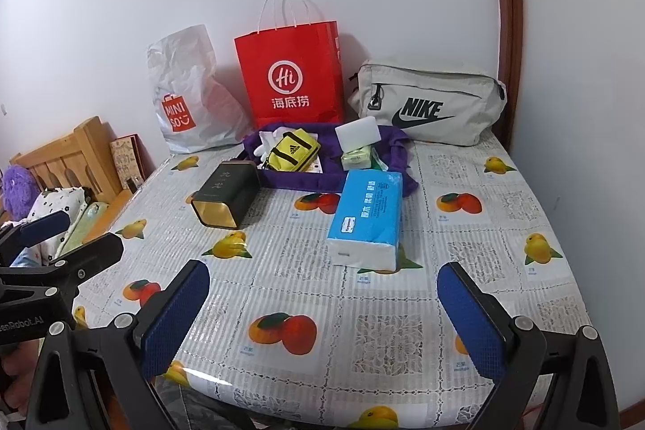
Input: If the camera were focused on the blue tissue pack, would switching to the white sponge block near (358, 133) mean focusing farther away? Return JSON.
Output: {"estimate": "yes"}
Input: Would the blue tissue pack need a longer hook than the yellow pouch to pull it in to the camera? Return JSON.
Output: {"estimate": "no"}
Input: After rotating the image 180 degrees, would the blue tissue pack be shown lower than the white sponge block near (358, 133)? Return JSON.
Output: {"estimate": "no"}
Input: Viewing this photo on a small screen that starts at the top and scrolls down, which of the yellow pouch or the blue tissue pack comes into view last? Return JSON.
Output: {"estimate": "the blue tissue pack"}
